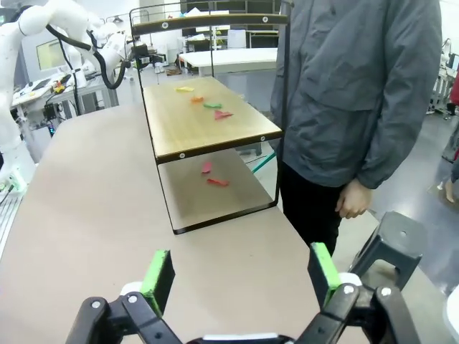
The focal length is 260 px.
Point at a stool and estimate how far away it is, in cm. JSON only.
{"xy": [399, 240], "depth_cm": 90.3}
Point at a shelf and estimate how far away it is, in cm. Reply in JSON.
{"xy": [209, 122], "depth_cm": 44.2}
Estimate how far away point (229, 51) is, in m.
2.157
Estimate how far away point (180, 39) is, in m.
5.187
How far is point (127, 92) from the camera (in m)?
3.372
